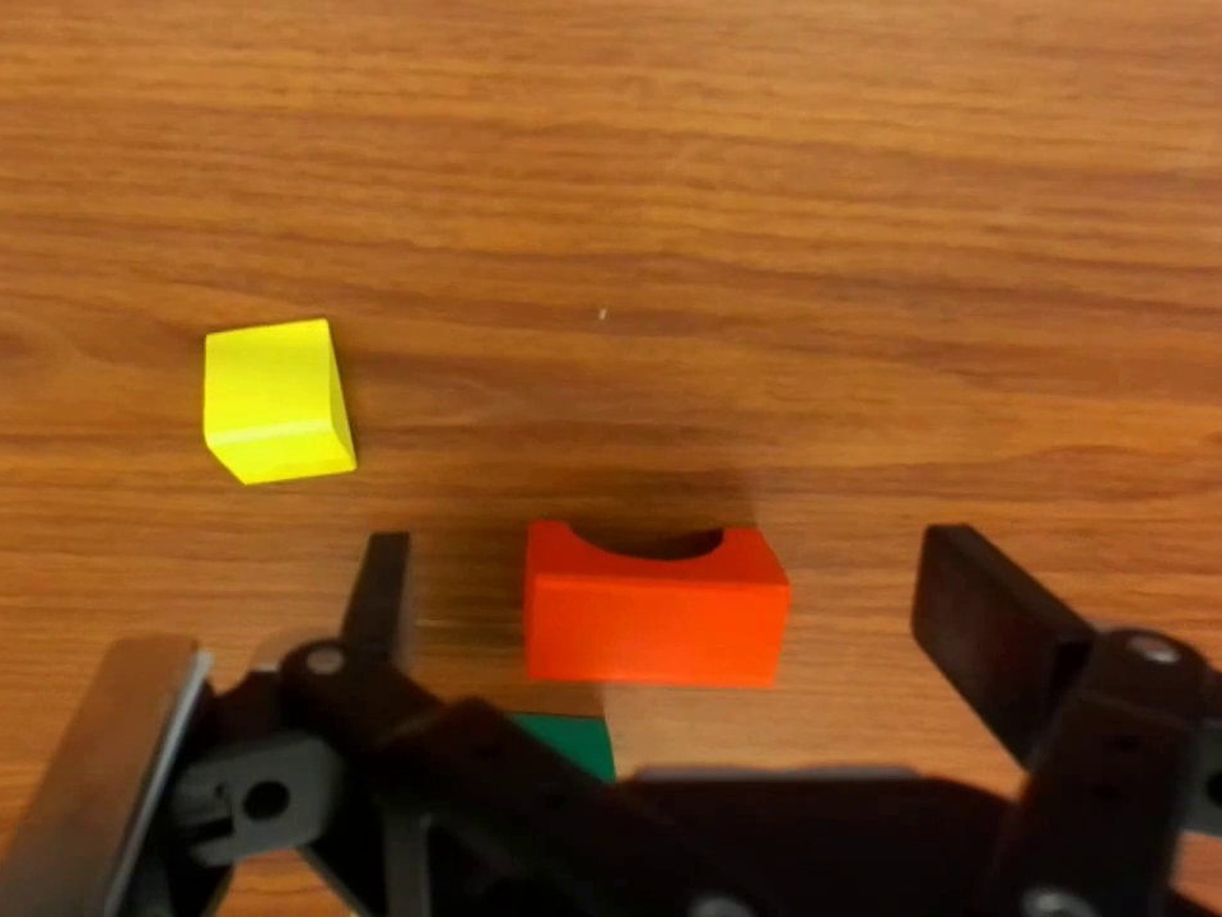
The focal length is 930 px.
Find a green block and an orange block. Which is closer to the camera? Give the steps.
Green block: at (588, 727), depth ~ 25.8 cm
Orange block: at (633, 619), depth ~ 20.3 cm
Depths: 20.3 < 25.8
Closer to the camera: orange block
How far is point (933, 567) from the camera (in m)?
0.156
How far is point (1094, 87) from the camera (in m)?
0.200
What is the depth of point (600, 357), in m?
0.222
